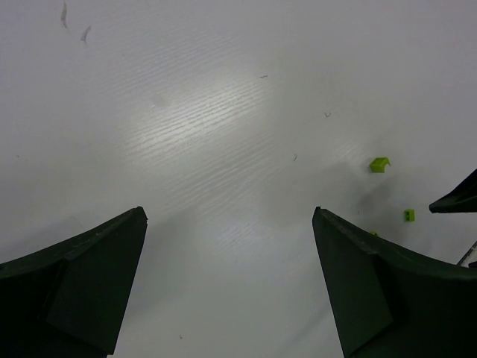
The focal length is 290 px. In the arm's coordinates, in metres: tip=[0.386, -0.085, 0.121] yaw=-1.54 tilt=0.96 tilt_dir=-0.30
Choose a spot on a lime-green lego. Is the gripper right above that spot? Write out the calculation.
Lime-green lego: pixel (378, 164)
Where the gripper would land: (177, 203)
Offset right in the image ≈ 0.244 m
Offset up in the image ≈ 0.037 m
Image right, in the arm's axes = (cos(yaw), sin(yaw)) = (cos(-1.54), sin(-1.54)) = (0.031, -1.000)
Image up, in the arm's axes = (-sin(yaw), cos(yaw)) = (1.000, 0.031)
Move = offset right × image right + offset up × image up = 0.244 × (0.031, -1.000) + 0.037 × (1.000, 0.031) = (0.045, -0.243) m
Goal = tip + move = (0.386, -0.085) + (0.045, -0.243) = (0.431, -0.328) m
Length of the move = √(0.045² + (-0.243)²) = 0.247 m
Lined up (within 0.02 m)? 0.247 ≥ 0.02, so no
